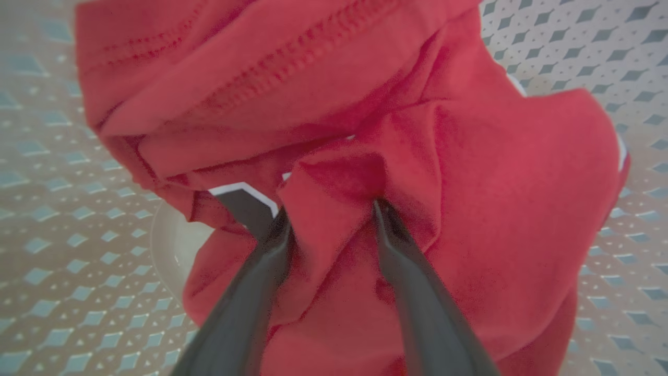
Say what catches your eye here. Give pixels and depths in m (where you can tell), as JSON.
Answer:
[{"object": "perforated basket floor", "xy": [63, 219], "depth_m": 0.105}, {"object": "red garment", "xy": [496, 183]}]

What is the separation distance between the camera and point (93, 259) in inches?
4.57

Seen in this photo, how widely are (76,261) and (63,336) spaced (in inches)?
1.29

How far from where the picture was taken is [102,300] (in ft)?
0.37

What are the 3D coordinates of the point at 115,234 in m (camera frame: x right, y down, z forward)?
(-0.117, 0.019, 0.131)

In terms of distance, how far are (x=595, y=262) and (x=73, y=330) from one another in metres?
0.23

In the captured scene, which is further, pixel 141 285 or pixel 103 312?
pixel 141 285

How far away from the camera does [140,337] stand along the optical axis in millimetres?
118

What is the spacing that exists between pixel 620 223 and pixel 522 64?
0.10 meters

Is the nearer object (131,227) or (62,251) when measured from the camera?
(62,251)

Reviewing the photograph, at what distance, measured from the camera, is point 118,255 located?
130 millimetres

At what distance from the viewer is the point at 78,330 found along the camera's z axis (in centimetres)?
9.6

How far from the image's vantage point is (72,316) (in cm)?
9.6

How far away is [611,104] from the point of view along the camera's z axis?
0.13 metres

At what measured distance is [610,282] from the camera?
0.10 metres

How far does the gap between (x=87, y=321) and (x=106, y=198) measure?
59mm

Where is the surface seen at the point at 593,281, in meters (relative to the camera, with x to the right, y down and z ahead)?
(0.117, 0.037, 0.109)

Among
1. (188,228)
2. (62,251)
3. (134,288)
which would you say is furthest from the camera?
(188,228)
